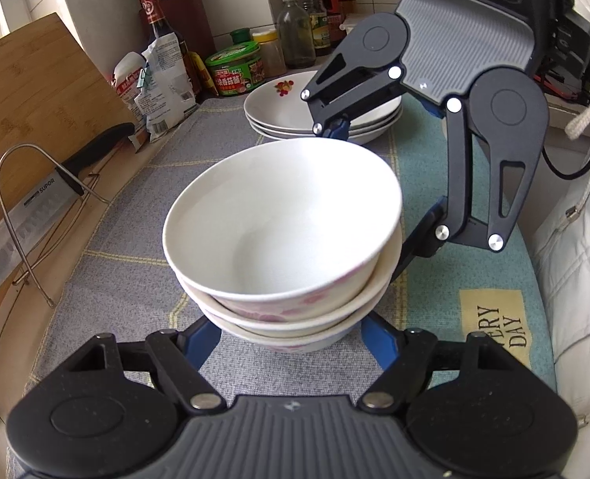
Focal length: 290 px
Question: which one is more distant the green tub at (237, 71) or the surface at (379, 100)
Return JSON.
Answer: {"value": "green tub at (237, 71)"}

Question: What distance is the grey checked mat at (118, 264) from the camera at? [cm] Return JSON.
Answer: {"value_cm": 25.0}

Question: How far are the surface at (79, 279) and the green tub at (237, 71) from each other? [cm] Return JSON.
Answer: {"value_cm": 40.9}

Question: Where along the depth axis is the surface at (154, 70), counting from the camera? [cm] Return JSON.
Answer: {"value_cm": 37.4}

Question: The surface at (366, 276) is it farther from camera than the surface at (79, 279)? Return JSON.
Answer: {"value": false}

